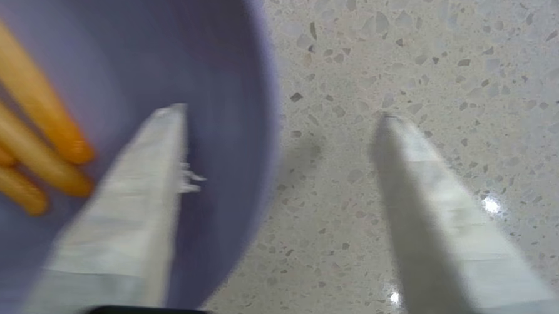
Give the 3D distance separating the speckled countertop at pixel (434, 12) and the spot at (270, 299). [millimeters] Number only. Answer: 128
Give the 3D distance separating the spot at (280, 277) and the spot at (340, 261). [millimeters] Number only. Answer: 26
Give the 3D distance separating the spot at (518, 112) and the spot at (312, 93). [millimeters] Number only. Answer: 72
